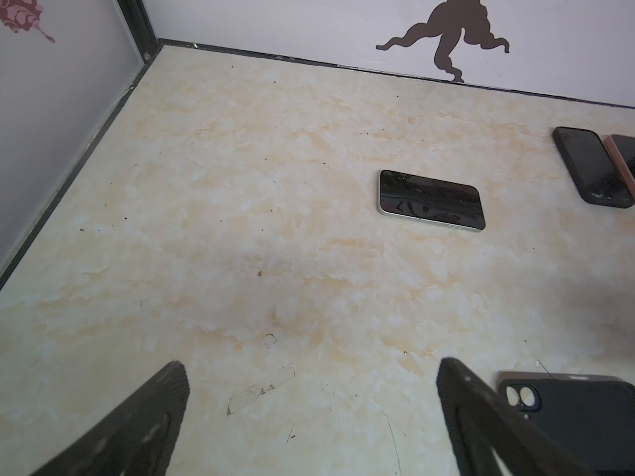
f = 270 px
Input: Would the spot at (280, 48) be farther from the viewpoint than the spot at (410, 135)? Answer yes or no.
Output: Yes
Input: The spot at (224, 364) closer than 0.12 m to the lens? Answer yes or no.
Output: No
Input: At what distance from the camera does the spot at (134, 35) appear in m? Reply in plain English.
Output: From where the picture was taken, the spot at (134, 35) is about 0.487 m away.
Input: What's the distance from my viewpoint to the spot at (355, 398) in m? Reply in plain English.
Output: The spot at (355, 398) is at a depth of 0.263 m.
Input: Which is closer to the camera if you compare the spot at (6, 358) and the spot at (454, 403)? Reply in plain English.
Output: Between the spot at (6, 358) and the spot at (454, 403), the one closer to the camera is the spot at (454, 403).
